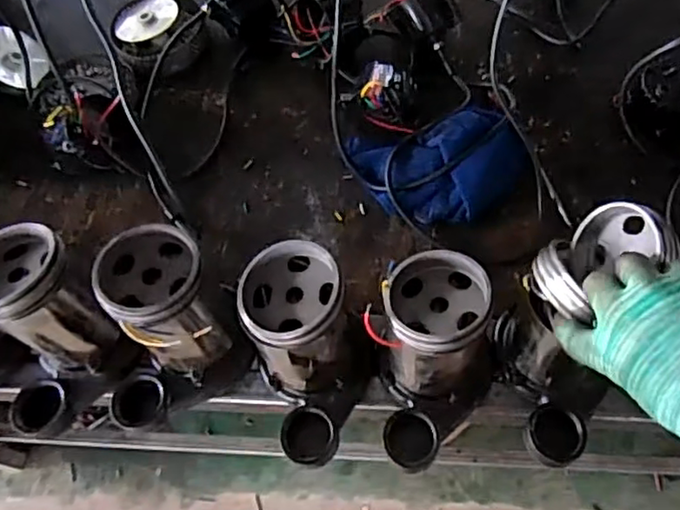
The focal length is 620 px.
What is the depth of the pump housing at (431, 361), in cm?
57.4
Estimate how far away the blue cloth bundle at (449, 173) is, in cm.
77.1
